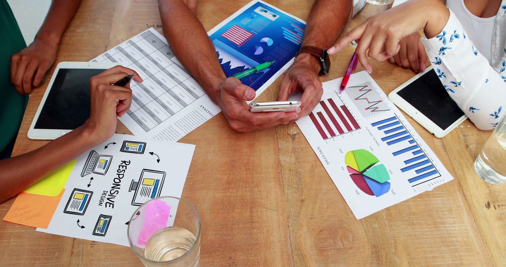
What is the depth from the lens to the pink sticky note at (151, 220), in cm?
59.1
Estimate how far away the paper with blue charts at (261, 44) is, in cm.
98.9
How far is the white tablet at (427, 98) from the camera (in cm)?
84.9
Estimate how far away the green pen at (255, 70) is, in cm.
90.7
